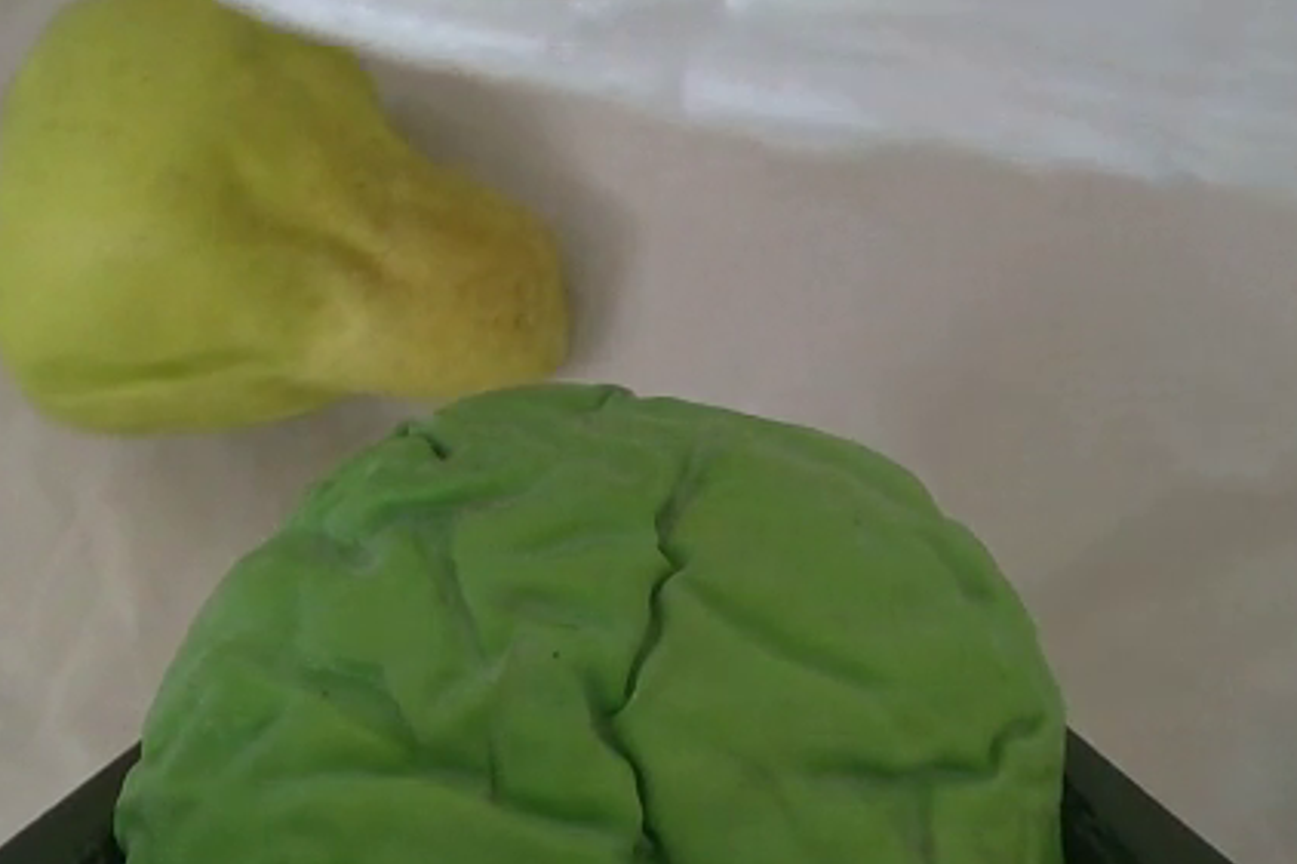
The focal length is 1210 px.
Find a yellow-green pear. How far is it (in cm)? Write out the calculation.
Position in the image: (238, 259)
Edges: (234, 11), (292, 412)
Size in pixels = sqrt((292 - 234)**2 + (412 - 11)**2) = 405 px
Actual size ~ 5.7 cm
Distance = focal length * actual size / size in pixels = 1210 * 5.7 / 405 = 17.0 cm
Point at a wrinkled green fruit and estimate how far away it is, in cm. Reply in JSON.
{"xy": [607, 767], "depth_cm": 6.8}
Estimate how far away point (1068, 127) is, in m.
0.161
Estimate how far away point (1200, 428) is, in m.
0.147
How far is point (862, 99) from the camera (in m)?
0.176
